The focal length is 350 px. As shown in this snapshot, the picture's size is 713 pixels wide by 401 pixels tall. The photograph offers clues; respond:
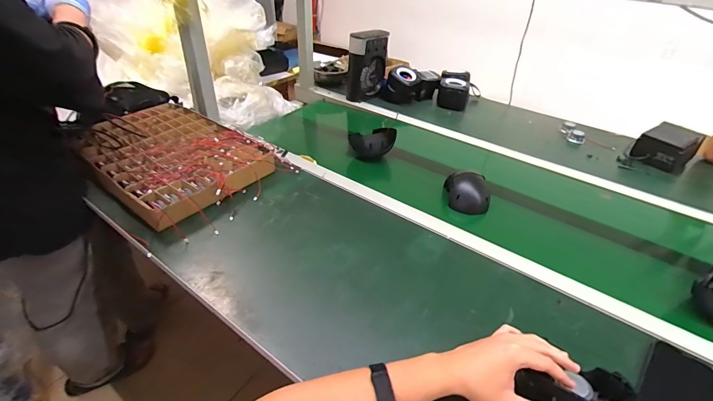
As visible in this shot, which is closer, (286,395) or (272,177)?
(286,395)

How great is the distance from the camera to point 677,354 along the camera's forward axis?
20.88 inches

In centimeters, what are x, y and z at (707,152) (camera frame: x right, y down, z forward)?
(107.6, -14.7, 108.2)

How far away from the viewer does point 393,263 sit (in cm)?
67.4

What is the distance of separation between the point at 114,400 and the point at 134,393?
67 millimetres

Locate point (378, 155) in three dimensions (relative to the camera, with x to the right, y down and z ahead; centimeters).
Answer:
(6.0, -12.4, 98.0)

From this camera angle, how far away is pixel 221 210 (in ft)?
2.589

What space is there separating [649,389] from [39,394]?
5.465ft

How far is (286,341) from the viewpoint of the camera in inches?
21.35

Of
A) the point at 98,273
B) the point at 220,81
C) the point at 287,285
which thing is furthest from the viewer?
the point at 220,81

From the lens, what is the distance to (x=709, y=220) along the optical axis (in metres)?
0.888

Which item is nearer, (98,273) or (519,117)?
(98,273)

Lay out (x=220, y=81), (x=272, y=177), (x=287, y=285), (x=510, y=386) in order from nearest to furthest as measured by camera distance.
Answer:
(x=510, y=386)
(x=287, y=285)
(x=272, y=177)
(x=220, y=81)

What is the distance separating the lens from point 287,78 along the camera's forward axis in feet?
4.840

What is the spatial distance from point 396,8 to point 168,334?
5.518ft

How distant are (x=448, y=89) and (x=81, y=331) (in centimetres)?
142.5

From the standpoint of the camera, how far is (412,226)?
74.5 centimetres

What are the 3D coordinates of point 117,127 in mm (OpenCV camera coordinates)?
(-683, -208, 1009)

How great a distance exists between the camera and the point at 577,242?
0.950 meters

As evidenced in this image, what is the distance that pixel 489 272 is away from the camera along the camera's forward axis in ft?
2.165

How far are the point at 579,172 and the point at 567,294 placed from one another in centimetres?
53.5

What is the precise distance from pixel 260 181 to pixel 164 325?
942 millimetres

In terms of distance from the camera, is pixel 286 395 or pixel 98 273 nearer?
pixel 286 395
